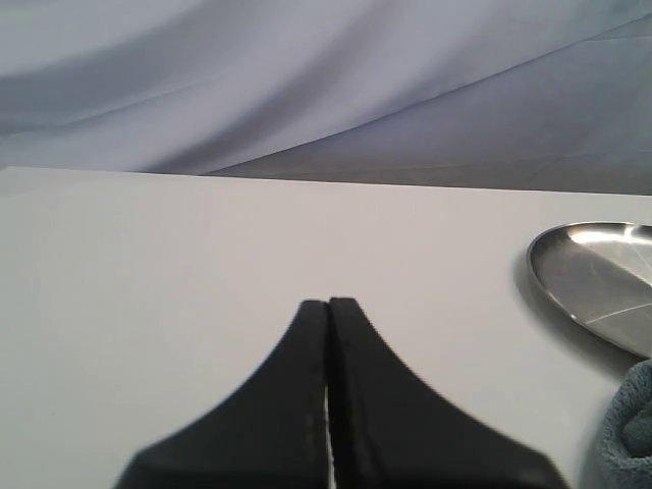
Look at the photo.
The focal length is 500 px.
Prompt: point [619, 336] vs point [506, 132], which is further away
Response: point [506, 132]

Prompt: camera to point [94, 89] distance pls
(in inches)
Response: 40.0 inches

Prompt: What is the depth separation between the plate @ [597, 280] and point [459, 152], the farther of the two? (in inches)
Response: 22.9 inches

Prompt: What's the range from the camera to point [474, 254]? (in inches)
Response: 20.6 inches

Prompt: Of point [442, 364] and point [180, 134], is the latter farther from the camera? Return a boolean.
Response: true

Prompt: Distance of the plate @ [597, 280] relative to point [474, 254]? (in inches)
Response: 4.5 inches

